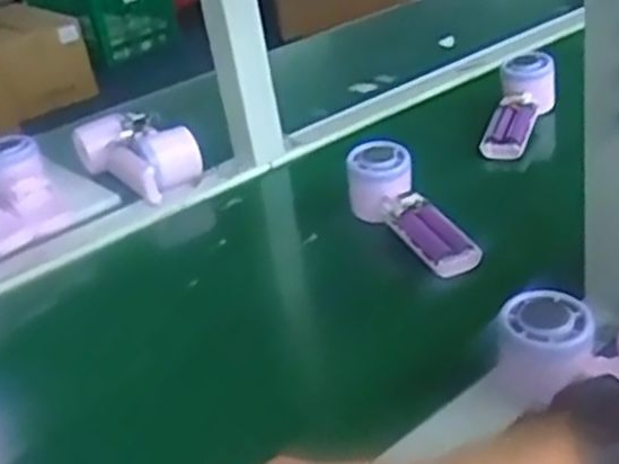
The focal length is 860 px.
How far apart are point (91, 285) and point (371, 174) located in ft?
0.933

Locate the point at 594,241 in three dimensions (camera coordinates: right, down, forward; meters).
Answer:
(0.192, 0.006, 0.574)

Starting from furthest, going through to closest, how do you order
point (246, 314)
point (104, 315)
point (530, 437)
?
point (246, 314), point (104, 315), point (530, 437)

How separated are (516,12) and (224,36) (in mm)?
663

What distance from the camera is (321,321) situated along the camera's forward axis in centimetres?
95.2

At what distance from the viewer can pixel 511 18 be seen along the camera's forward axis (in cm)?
135.4

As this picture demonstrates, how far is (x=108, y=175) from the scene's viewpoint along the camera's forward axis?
0.902 m

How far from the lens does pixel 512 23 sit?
135.3cm

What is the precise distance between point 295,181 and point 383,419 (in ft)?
0.933

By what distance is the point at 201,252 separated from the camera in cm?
86.6

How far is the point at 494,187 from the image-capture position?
0.837 metres

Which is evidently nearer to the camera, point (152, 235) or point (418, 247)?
point (418, 247)

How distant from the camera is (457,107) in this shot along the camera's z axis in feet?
3.261

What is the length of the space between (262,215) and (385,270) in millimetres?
145

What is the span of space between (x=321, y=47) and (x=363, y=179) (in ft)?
2.295

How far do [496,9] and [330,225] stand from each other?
0.654 metres

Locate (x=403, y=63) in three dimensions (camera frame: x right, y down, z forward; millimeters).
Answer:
(158, -285, 1458)

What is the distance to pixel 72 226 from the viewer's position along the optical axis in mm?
797

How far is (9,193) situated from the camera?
81.8cm

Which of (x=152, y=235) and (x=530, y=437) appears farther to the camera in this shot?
(x=152, y=235)

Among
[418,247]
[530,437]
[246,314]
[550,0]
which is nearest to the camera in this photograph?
[530,437]

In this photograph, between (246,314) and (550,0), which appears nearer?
(246,314)

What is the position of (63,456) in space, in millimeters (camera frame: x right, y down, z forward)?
(-231, 211, 824)
